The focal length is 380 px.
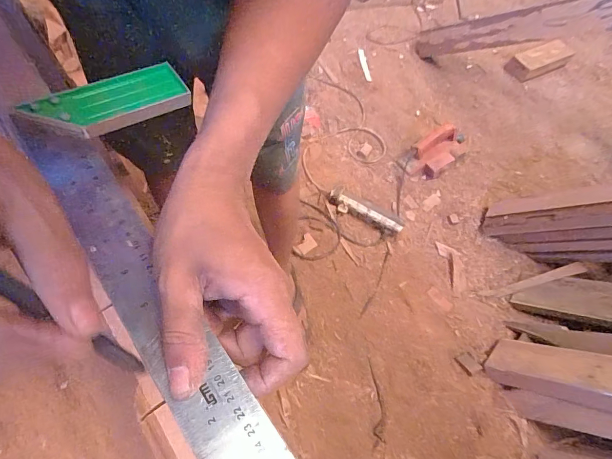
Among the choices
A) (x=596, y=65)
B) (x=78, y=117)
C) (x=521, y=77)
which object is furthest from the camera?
(x=596, y=65)

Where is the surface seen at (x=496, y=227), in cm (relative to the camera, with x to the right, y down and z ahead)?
(64.3, 0.0, 138.0)

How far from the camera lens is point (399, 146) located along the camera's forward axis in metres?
1.58

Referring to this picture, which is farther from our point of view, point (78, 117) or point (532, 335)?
point (532, 335)

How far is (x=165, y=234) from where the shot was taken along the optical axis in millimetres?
203

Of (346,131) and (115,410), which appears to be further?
(346,131)

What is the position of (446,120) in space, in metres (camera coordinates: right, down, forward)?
(0.619, -0.484, 1.820)

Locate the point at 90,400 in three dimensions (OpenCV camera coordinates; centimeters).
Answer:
(-17.5, 13.9, 28.0)

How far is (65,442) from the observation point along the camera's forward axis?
0.846ft

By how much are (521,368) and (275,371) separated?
3.473 feet

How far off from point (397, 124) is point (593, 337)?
3.445ft

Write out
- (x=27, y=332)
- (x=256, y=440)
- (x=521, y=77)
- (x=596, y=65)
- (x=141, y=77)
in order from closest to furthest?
(x=27, y=332) < (x=256, y=440) < (x=141, y=77) < (x=521, y=77) < (x=596, y=65)

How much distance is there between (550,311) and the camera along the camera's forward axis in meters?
1.23

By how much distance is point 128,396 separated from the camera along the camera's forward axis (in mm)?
290

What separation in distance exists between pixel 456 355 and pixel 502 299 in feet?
1.05

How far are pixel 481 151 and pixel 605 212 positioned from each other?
0.59m

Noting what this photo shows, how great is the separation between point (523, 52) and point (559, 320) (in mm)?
1506

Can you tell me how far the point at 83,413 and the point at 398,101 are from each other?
1.83 meters

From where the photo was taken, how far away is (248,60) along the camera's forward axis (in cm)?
26.2

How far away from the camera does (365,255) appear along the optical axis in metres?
1.21

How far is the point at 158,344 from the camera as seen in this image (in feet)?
0.65

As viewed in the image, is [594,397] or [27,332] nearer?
[27,332]

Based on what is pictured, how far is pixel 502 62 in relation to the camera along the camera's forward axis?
86.59 inches
